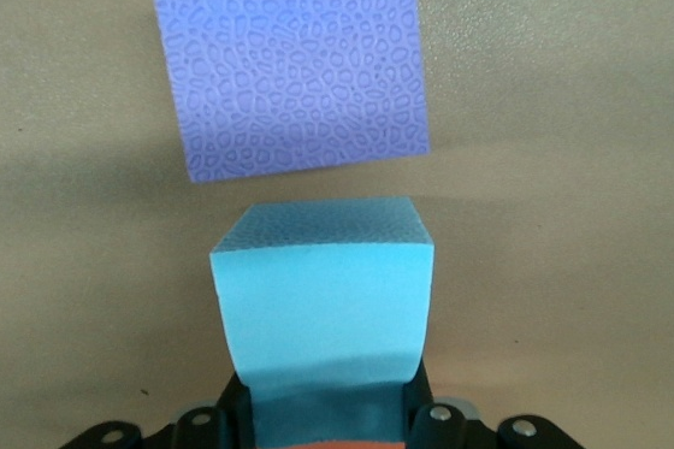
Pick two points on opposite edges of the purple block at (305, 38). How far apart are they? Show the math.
Actual size ≈ 5.5 cm
Edges: (163, 51), (418, 29)
Apparent size = sqrt((418 - 163)^2 + (51 - 29)^2) = 256 px
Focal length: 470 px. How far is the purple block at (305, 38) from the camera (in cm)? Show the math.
Distance from the camera = focal length * actual size / apparent size = 470 * 5.5 / 256 = 10.1 cm
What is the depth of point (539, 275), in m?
0.186
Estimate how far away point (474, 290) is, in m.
0.186
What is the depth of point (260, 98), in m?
0.103
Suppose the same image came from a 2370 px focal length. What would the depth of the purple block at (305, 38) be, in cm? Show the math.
Distance from the camera = focal length * actual size / apparent size = 2370 * 5.5 / 256 = 50.9 cm
